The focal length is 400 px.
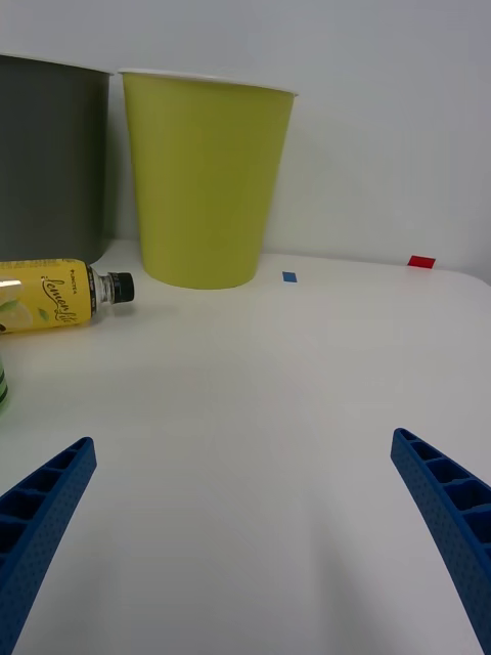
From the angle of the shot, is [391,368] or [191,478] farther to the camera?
[391,368]

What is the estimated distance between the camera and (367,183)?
614 millimetres

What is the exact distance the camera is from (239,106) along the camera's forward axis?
1.289ft

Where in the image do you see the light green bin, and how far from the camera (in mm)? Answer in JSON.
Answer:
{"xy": [204, 173], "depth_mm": 428}

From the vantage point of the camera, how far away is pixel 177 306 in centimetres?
45.8

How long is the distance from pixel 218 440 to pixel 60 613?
0.431ft

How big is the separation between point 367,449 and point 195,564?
146 millimetres

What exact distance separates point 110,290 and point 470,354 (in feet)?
1.25

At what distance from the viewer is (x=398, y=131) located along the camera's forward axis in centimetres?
57.4

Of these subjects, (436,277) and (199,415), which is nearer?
(199,415)

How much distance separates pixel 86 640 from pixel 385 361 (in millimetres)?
325

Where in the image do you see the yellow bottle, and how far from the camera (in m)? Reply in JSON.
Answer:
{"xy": [51, 296], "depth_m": 0.356}

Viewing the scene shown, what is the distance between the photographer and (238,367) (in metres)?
0.36

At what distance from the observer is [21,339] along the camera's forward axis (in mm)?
365

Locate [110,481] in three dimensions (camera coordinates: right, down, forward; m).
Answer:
(-0.081, 0.093, 0.243)

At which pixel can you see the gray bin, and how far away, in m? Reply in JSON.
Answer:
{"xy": [51, 154], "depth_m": 0.429}

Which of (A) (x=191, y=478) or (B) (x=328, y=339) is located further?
(B) (x=328, y=339)

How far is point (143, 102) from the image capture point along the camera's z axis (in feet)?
1.33

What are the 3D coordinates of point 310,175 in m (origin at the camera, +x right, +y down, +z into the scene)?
(0.100, -0.232, 0.606)

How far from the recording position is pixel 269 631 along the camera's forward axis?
0.18 meters
